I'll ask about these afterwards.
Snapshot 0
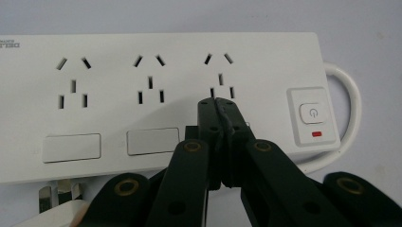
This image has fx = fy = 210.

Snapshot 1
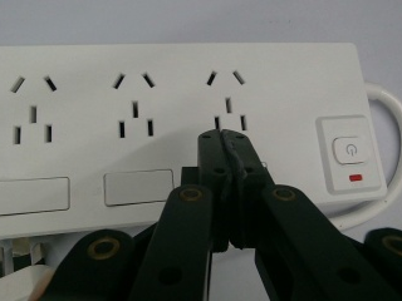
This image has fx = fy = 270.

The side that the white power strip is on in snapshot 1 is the left.
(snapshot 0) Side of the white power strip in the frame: left.
